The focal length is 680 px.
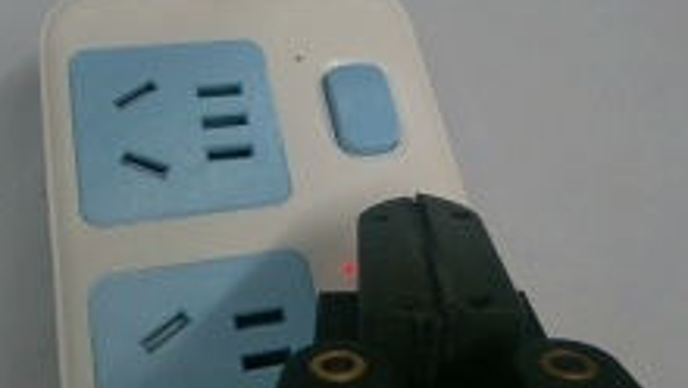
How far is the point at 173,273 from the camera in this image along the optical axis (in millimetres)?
106

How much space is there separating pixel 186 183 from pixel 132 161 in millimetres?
10

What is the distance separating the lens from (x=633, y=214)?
6.43 inches

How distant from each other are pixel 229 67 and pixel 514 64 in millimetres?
84

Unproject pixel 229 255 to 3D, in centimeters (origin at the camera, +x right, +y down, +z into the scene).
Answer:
(-1.8, 1.0, 10.9)

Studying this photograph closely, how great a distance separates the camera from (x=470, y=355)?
0.253ft

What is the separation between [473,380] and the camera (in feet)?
0.254

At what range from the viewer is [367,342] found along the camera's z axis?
78 mm

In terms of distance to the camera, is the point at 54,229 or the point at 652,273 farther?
the point at 652,273

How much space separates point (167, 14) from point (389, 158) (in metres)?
0.049

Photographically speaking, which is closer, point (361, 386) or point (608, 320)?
point (361, 386)

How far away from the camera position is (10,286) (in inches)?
5.07

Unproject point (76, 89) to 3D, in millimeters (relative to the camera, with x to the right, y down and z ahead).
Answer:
(-45, -18, 116)

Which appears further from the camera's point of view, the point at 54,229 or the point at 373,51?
the point at 373,51

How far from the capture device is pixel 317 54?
0.422 ft

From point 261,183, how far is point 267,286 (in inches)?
0.71

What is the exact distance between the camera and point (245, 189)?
11.4 centimetres

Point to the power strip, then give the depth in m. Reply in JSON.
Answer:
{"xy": [204, 214], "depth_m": 0.111}
